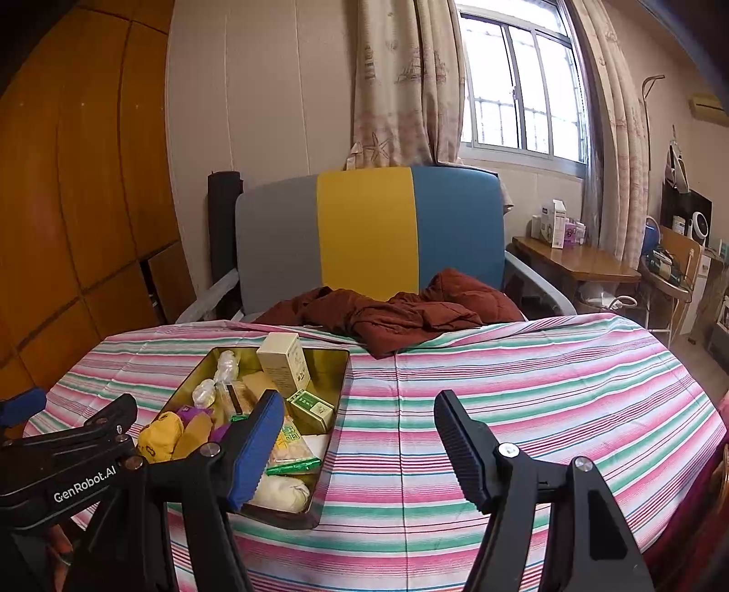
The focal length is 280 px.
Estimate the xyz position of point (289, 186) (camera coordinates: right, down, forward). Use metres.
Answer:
(-0.287, -0.549, 1.046)

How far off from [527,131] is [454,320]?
4.504ft

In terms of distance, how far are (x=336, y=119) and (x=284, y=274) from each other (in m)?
0.768

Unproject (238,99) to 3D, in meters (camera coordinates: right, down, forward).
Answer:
(-0.599, -1.092, 0.983)

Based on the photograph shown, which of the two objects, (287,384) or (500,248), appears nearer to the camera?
(287,384)

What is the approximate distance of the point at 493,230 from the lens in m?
0.995

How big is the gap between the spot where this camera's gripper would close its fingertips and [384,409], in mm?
290

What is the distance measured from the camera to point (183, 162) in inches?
44.70

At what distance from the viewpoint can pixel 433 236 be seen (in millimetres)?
1013

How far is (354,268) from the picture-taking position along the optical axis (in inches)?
42.09

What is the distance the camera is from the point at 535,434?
0.317m

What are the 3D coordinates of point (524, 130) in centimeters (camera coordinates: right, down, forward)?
(91.0, -102.8, 106.4)

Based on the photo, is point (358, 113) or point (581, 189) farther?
point (581, 189)

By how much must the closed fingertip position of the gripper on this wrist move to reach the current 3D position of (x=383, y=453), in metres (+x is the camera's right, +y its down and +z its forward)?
(0.031, 0.138, 0.199)

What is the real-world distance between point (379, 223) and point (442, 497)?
0.941 metres

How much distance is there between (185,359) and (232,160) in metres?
1.102

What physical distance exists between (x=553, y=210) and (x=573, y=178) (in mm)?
448

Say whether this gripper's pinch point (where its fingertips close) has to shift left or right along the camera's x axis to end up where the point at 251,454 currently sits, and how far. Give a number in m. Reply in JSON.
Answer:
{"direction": "left", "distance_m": 0.037}

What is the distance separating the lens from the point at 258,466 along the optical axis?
0.271ft

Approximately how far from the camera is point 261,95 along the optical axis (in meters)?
0.981

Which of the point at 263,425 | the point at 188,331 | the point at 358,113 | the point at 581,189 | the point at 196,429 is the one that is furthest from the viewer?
the point at 581,189

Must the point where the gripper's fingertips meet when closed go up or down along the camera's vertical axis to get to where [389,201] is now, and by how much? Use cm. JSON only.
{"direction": "up", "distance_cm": 48.0}

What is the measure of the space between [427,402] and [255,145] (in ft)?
4.431

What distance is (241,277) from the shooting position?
1128 mm

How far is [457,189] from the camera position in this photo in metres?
0.974

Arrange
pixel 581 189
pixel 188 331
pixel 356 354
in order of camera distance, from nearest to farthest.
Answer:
pixel 356 354 < pixel 188 331 < pixel 581 189

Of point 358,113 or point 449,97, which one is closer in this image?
point 449,97
